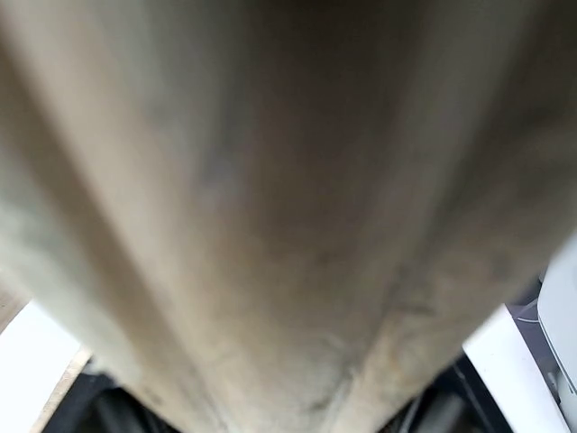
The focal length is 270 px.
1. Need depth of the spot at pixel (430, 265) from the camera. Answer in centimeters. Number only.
8.3
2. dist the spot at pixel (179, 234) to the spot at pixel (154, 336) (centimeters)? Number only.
3.2
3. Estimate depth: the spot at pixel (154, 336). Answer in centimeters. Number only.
8.2
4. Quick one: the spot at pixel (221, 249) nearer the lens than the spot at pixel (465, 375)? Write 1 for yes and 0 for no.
0
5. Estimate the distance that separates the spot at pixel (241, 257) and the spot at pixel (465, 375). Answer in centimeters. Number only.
6.7
